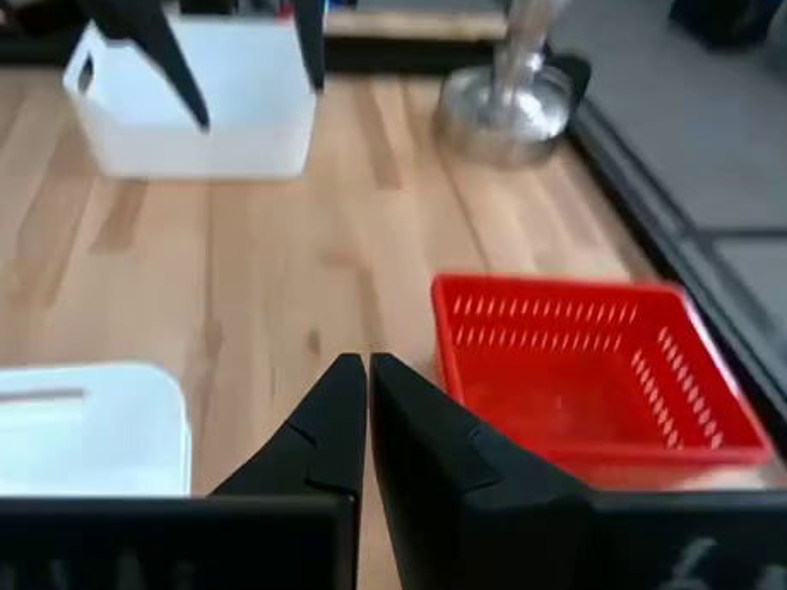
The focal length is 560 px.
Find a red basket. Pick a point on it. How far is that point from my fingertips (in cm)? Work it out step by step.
Where the fingertips would meet: at (379, 387), depth: about 10.9 cm
Red basket: at (580, 361), depth: about 36.8 cm
Ahead = object depth - fingertip depth = 36.8 - 10.9 = 25.9 cm
Right of the fingertips: about 15.8 cm
Down from the fingertips: about 2.7 cm
Straight-line distance = sqrt(ahead^2 + right^2 + down^2) = sqrt(25.9^2 + 15.8^2 + 2.7^2) = 30.5 cm
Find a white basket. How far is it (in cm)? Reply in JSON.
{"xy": [243, 53], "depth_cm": 53.0}
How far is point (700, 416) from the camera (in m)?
0.30
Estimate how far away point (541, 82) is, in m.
0.55
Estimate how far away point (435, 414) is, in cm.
8.0
